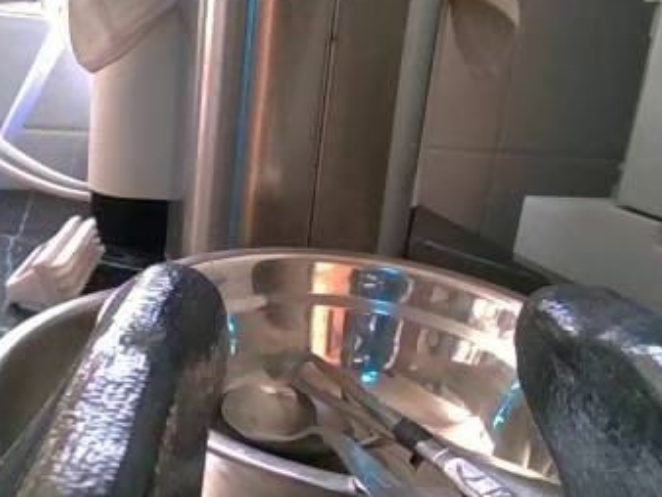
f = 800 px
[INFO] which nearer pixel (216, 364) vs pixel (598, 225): Pixel (216, 364)
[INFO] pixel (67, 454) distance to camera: 5.9 cm
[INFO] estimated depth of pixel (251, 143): 35.0 cm
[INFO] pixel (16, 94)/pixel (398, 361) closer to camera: Pixel (398, 361)
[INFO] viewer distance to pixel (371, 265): 29.3 cm
